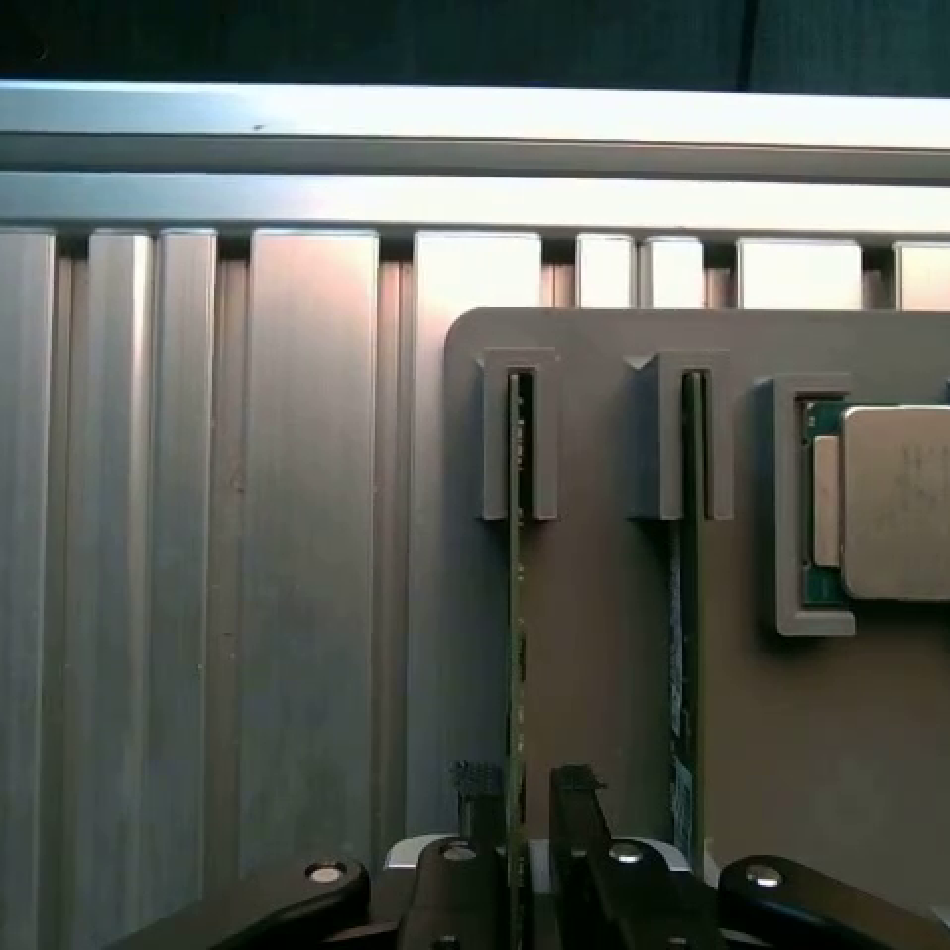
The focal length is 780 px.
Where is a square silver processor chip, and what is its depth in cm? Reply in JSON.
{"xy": [925, 469], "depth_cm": 16.9}
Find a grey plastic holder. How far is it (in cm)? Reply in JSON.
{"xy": [657, 484], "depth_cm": 16.3}
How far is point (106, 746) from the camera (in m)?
0.19
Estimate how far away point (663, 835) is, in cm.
17.9
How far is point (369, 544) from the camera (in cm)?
18.9
